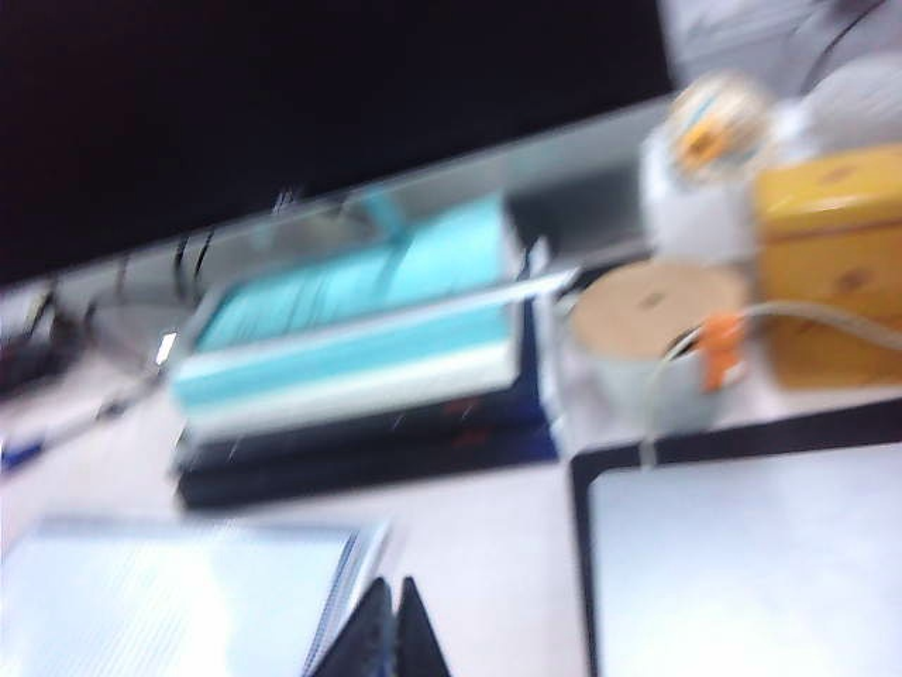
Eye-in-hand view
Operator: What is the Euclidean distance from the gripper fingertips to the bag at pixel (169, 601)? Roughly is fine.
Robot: 0.40m
